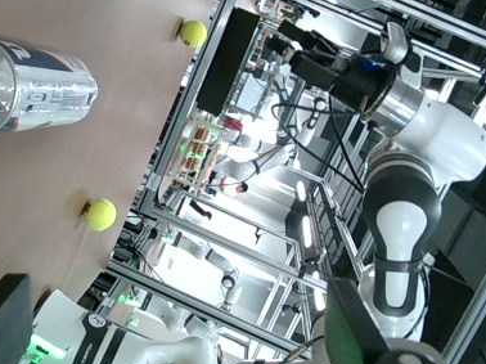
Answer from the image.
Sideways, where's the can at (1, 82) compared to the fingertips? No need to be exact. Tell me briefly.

About 0.14 metres left, I think.

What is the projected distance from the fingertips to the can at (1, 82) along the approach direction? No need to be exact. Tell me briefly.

Estimated 0.20 metres.

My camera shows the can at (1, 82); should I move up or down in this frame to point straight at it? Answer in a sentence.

I'd say up.

